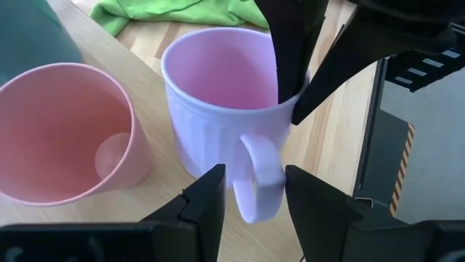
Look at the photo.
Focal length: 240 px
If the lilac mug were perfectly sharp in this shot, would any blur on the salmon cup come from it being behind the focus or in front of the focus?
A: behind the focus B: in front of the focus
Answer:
A
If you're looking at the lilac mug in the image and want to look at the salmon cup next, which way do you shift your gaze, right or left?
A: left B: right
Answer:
A
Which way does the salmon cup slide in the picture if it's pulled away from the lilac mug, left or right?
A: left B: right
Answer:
A
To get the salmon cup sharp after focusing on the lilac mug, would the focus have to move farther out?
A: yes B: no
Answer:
A
